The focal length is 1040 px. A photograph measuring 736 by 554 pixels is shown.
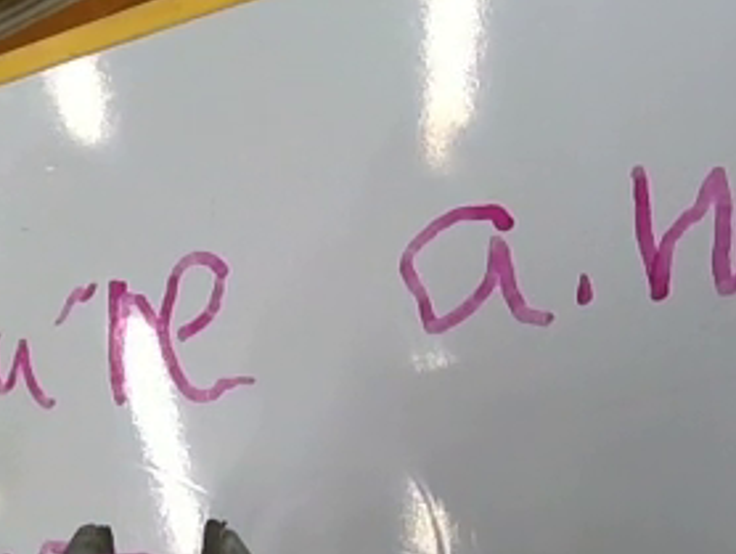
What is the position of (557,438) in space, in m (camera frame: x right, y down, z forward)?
(0.031, 0.027, 0.178)

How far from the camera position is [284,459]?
0.20 m

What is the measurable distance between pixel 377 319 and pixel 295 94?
0.140ft

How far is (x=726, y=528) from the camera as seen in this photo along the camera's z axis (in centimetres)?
17.0

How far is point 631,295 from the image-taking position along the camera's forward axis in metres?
0.17

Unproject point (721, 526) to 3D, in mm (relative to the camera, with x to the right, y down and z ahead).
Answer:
(55, 40, 170)

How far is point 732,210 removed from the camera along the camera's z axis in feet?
0.55

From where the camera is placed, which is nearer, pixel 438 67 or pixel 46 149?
pixel 438 67

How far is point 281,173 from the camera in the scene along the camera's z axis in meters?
0.19

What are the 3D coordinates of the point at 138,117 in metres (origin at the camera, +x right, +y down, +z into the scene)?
(-0.045, -0.031, 0.202)

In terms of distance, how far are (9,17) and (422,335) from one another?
409mm

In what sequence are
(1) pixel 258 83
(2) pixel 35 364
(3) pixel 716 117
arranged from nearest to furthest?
1. (3) pixel 716 117
2. (1) pixel 258 83
3. (2) pixel 35 364

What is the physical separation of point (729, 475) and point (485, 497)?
0.127 ft

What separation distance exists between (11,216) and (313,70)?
0.240ft

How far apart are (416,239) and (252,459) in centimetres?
5.3

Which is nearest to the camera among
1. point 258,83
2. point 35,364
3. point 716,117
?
point 716,117

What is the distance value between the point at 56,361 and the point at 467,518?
0.09m

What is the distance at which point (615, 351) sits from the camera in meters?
0.17

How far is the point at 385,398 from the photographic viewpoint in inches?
7.42

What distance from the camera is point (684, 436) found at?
0.563 ft

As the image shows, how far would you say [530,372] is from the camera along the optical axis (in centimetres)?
17.9

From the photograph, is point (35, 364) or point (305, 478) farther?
point (35, 364)
